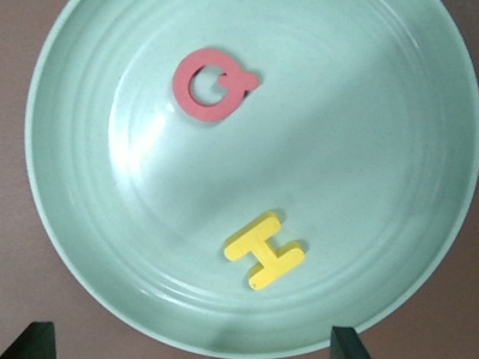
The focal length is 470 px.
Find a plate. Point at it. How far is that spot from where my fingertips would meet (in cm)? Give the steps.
Where the fingertips would meet: pixel (194, 350), depth: about 16.4 cm
Plate: pixel (376, 121), depth: about 21.9 cm
Ahead = object depth - fingertip depth = 21.9 - 16.4 = 5.5 cm
Right of the fingertips: about 8.3 cm
Down from the fingertips: about -8.7 cm
Total distance = sqrt(ahead^2 + right^2 + down^2) = sqrt(5.5^2 + 8.3^2 + (-8.7)^2) = 13.2 cm
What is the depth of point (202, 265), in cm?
23.7
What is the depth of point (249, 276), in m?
0.235
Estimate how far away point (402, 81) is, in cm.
21.2
